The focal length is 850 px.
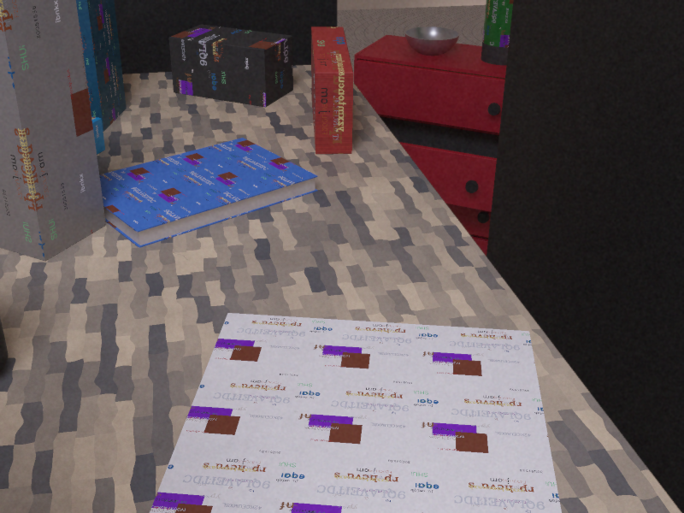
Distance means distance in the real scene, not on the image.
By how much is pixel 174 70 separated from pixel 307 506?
0.703 m

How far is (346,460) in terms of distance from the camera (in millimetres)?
471

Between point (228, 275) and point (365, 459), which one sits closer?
point (365, 459)

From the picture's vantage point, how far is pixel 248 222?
0.728 metres

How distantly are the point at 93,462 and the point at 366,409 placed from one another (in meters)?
0.158

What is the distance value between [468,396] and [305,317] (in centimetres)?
13.5

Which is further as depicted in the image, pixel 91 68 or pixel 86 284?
pixel 91 68

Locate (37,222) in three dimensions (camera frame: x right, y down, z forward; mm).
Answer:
(-232, -26, 648)

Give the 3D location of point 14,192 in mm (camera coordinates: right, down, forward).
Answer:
(-247, -48, 645)

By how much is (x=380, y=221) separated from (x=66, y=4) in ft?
0.989

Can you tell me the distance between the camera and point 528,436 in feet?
1.609

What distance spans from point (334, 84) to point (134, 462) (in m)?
0.473

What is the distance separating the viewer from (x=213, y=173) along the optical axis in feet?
2.564

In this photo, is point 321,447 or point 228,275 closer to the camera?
point 321,447

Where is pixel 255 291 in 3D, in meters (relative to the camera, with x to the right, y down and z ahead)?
(-0.064, 0.026, 0.628)

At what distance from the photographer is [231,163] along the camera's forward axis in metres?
0.803

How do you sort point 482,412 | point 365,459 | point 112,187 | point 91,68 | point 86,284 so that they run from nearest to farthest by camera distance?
point 365,459 → point 482,412 → point 86,284 → point 112,187 → point 91,68

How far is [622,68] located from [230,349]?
583mm

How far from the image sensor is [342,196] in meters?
0.778

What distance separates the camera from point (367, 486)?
17.85 inches

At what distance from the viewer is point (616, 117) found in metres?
0.944

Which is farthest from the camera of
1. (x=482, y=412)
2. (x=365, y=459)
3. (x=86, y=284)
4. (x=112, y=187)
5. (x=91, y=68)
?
(x=91, y=68)

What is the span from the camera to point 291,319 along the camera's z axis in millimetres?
596
